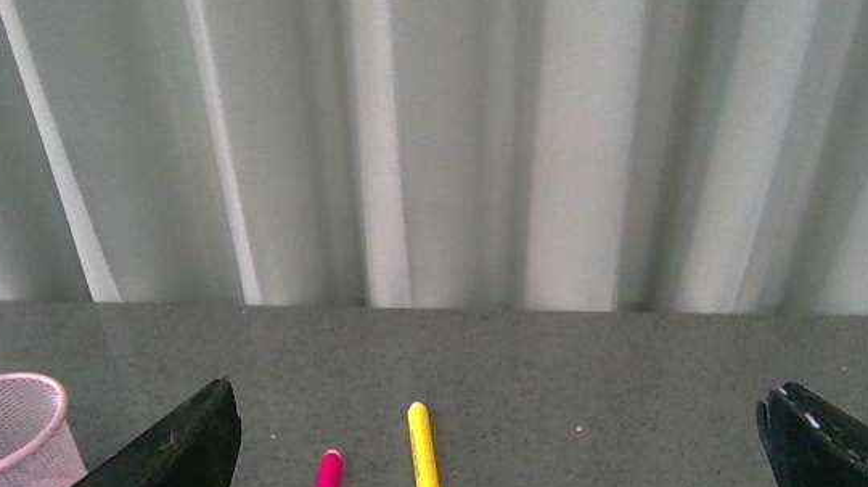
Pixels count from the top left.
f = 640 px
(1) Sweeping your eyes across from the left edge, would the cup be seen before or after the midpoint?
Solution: Before
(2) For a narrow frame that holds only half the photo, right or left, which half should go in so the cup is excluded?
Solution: Right
